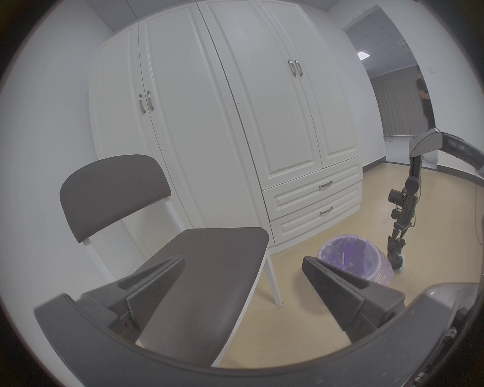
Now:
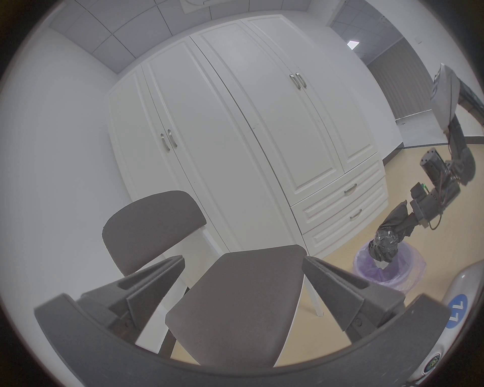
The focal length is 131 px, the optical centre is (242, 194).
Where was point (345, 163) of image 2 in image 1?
[325, 158]
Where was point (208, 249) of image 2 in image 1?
[169, 222]
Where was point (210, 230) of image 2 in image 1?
[174, 202]
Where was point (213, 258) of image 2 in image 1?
[173, 232]
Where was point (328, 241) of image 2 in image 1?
[295, 232]
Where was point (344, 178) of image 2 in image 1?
[321, 173]
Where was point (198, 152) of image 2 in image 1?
[174, 119]
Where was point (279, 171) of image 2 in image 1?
[256, 152]
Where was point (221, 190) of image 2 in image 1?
[192, 162]
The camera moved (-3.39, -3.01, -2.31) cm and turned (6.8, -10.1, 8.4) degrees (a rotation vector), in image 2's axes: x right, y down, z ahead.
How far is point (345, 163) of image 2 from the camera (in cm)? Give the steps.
In image 1: (325, 158)
Lens distortion: too large to triangulate
Estimated depth ≈ 63.3 cm
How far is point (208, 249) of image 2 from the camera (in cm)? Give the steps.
In image 1: (169, 222)
Lens distortion: too large to triangulate
Estimated depth ≈ 67.9 cm
